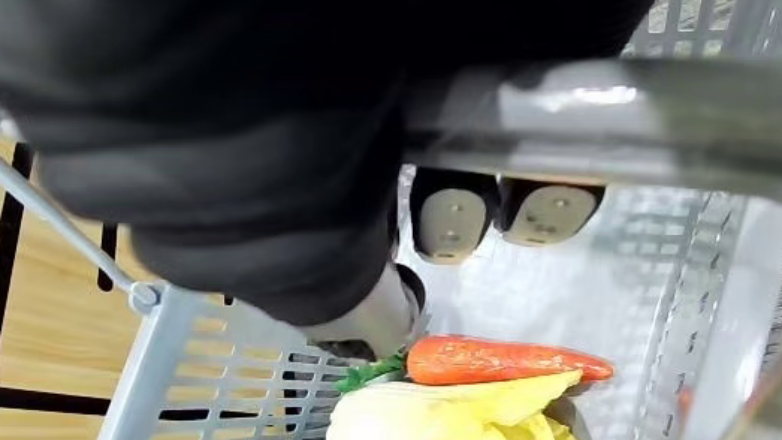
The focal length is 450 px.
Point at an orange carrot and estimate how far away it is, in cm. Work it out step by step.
Position in the image: (501, 359)
Edge pixels: (407, 359), (603, 359)
Size in the image = 603 - 407 = 196 px
Actual size ≈ 12.9 cm
Distance from the camera = focal length × actual size / size in the image = 450 × 12.9 / 196 = 29.6 cm
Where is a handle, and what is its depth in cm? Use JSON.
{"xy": [743, 127], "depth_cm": 4.7}
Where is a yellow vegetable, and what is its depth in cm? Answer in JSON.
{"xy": [491, 439], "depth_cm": 25.9}
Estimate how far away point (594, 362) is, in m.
0.294
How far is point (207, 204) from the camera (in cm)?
5.6
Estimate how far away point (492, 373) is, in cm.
29.8
